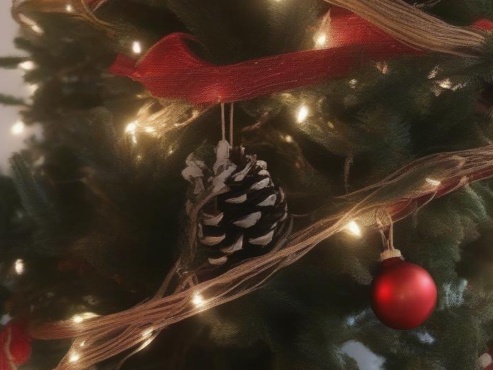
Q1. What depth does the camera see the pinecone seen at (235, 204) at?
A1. roughly 66.0 cm

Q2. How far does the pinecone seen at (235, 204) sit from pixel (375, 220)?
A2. roughly 12.1 cm

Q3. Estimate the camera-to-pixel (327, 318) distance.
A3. roughly 70.5 cm

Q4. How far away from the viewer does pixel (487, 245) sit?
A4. roughly 79.4 cm

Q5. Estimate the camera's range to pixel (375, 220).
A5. roughly 67.8 cm

